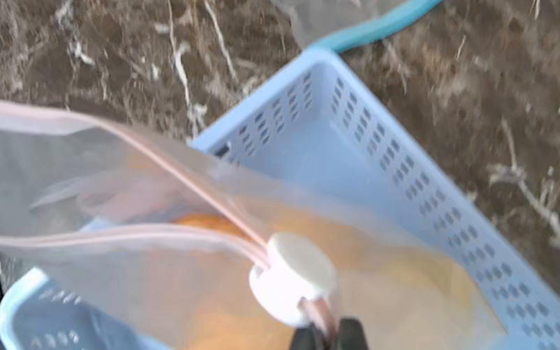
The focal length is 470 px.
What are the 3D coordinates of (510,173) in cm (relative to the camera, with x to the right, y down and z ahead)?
(19.8, -0.2, 38.9)

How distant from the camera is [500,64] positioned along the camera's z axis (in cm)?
41.2

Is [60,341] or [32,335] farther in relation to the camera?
[60,341]

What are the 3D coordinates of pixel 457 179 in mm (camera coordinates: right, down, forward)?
(151, 2, 390)

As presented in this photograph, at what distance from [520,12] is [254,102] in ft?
0.959

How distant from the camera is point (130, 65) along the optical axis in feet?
1.391

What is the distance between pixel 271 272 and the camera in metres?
0.103

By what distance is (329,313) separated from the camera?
0.098 meters

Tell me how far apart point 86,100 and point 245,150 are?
0.508 ft

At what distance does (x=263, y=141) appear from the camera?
383 mm

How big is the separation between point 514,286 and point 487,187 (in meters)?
0.097

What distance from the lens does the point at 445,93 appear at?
0.408m

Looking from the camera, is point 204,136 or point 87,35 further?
point 87,35

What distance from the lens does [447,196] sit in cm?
30.9

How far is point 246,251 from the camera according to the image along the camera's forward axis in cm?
10.9

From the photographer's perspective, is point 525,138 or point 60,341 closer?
point 60,341

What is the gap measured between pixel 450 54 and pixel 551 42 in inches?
4.06

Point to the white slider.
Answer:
(292, 279)
